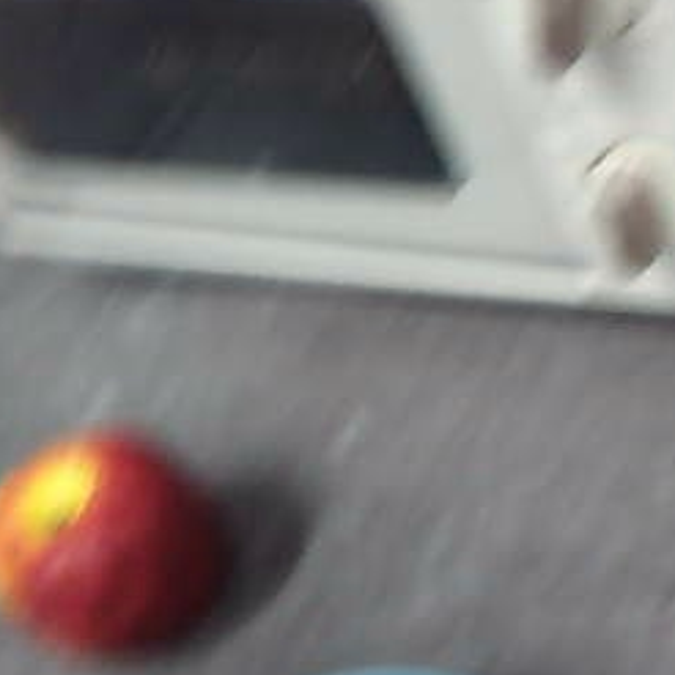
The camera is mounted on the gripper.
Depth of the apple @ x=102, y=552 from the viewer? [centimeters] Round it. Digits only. 38
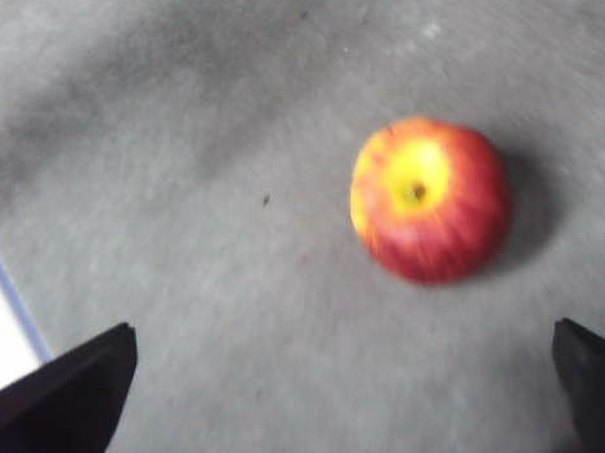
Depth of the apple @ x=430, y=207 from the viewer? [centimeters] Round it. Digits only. 23
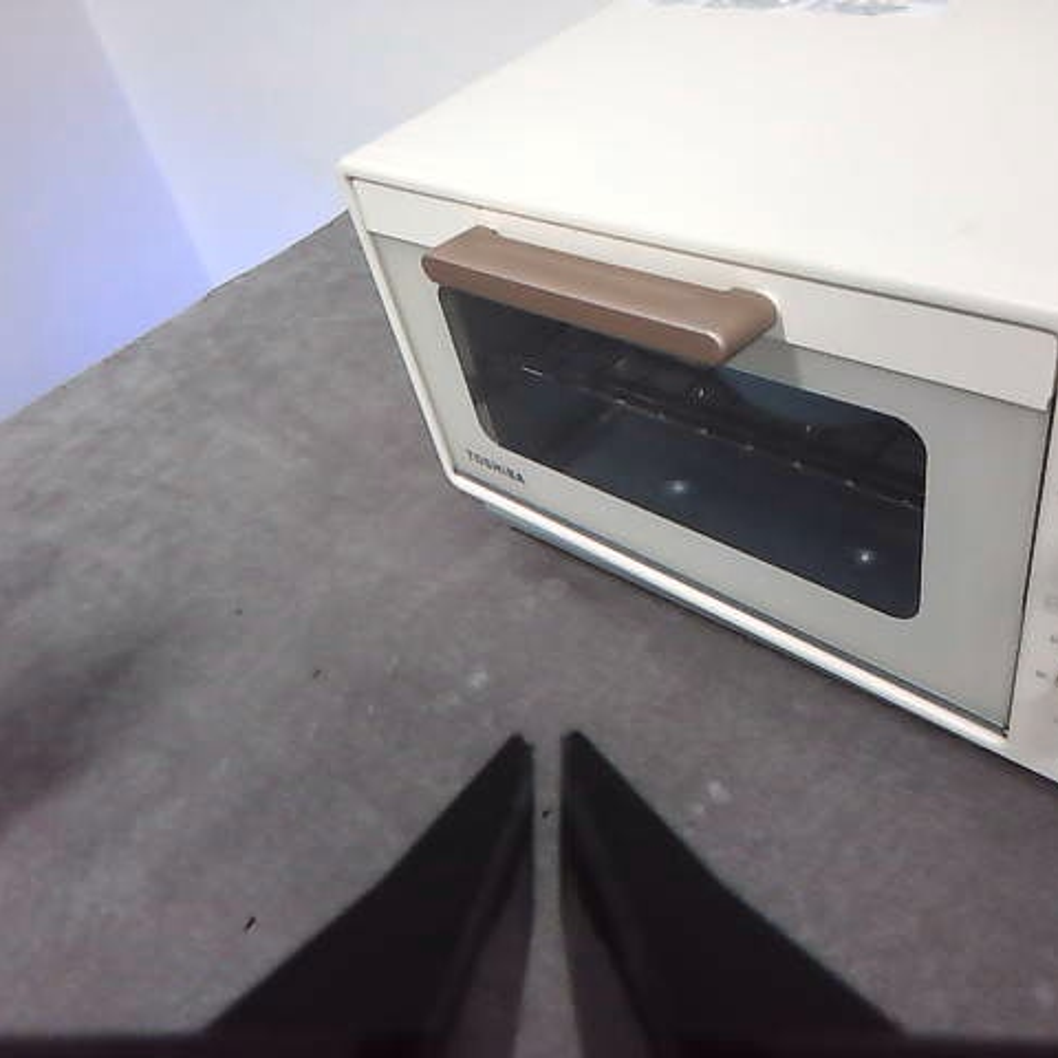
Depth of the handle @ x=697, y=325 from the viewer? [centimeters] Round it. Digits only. 28
